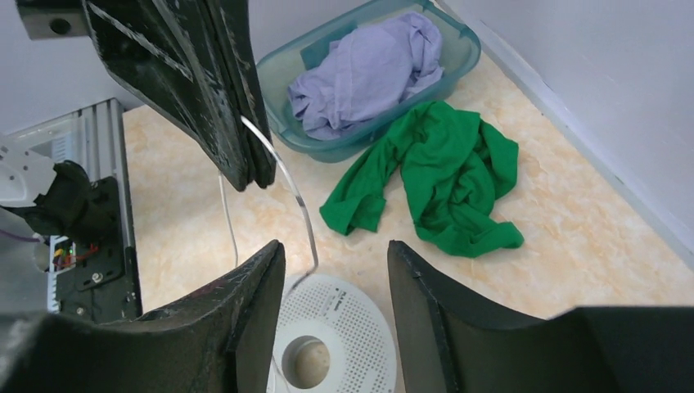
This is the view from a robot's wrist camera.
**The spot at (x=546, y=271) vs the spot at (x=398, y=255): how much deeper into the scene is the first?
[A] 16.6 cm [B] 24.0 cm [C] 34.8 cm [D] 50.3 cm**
[C] 34.8 cm

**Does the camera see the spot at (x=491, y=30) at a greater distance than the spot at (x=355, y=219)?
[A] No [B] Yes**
[B] Yes

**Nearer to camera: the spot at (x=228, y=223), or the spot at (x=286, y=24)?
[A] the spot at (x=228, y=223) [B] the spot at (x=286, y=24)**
[A] the spot at (x=228, y=223)

